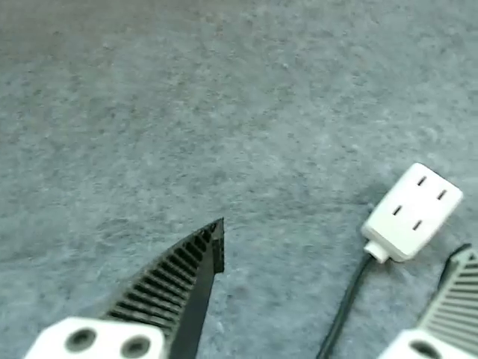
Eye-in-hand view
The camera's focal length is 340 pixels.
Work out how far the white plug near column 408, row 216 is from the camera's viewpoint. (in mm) 181
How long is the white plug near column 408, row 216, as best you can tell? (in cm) 5.7
